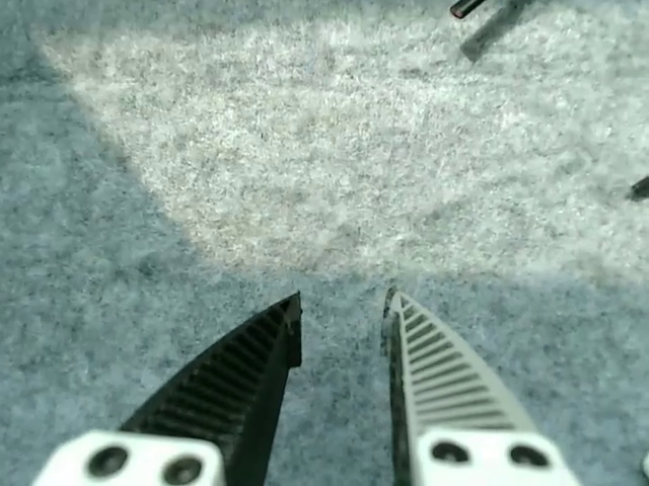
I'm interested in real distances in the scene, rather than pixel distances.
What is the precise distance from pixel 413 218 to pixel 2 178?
0.131 m

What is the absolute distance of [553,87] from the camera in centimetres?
13.0

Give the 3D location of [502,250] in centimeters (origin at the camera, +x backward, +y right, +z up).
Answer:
(-12.8, 4.9, -0.2)

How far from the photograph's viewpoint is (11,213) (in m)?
0.147

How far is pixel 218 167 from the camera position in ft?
0.454

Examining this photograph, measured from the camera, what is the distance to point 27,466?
0.143m

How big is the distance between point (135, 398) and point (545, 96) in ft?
0.487

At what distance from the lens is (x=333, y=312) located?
0.132 m

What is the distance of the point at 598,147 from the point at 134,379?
0.150 meters

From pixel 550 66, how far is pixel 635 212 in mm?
47

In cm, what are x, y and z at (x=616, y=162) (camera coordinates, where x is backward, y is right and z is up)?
(-12.7, 8.1, 2.3)

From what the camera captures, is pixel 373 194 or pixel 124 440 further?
pixel 373 194

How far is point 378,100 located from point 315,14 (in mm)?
33

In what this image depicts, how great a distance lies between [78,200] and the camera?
14.4 centimetres

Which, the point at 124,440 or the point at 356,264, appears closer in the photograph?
the point at 124,440

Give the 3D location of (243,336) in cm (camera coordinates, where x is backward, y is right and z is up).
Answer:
(-10.6, -1.9, -2.1)

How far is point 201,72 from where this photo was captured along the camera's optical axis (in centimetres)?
14.1

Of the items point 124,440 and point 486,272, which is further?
point 486,272

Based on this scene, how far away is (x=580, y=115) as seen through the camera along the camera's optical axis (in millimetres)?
128

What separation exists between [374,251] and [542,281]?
0.046 meters

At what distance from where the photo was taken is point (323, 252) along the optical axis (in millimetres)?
133
